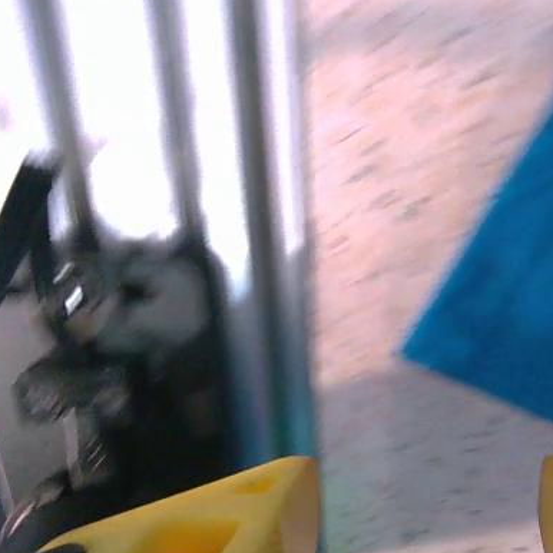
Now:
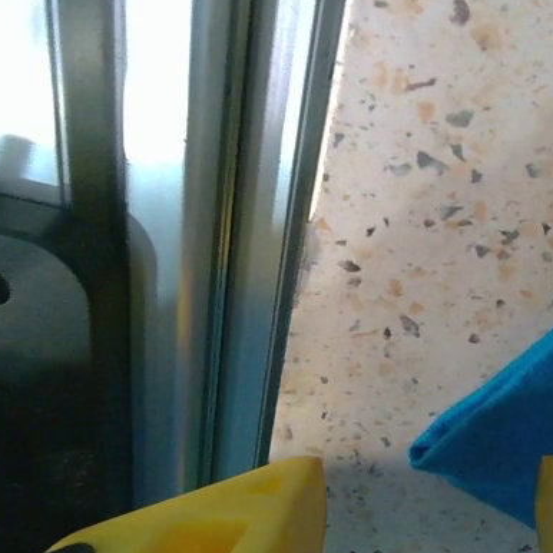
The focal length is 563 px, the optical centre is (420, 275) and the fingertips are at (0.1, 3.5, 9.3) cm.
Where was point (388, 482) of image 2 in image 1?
[402, 384]
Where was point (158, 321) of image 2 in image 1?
[237, 312]
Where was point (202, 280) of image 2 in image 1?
[258, 286]
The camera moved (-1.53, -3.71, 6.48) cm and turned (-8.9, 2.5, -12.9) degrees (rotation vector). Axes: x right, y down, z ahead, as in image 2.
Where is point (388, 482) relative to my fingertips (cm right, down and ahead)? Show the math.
Match in image 1: (402, 384)
Lens distortion: small
Corrected for the turn = (402, 384) rotated by (8.9, -2.5, 12.9) degrees = (364, 287)
Parallax in y = 287 - 482 = -195 px
Pixels from centre = 287 - 275 = 12 px
Depth = (focal length * move down - pixels from centre * move ahead) / parallax = (563 * (-3.71) - 12 * 6.48) / (-195) = (-2088.73 - 77.76) / (-195) = -2166.49 / (-195) = 11.1 cm
Right of the camera = (x - centre x) * depth / focal length = (388 - 420) * 11.1 / 563 = -0.6 cm
Down from the camera = (y - centre y) * depth / focal length = (482 - 275) * 11.1 / 563 = 4.1 cm
Offset = (right, down, depth) - fingertips = (-0.6, 4.1, 11.1) - (0.1, 3.5, 9.3) = (-0.7, 0.6, 1.8) cm
Between the fingers? maybe
